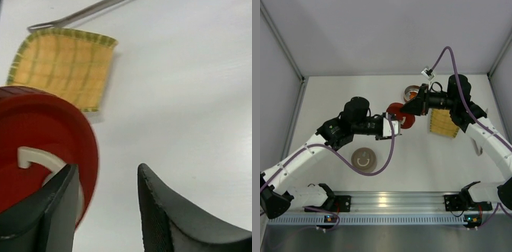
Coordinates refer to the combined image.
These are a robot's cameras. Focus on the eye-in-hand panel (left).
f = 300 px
**Test item: indicate whether the red lid located at column 8, row 148 is located left or right of the gripper.**
left

**The red lid located at column 8, row 148 — depth? In cm, please. A rough figure will do.**
approx. 15 centimetres

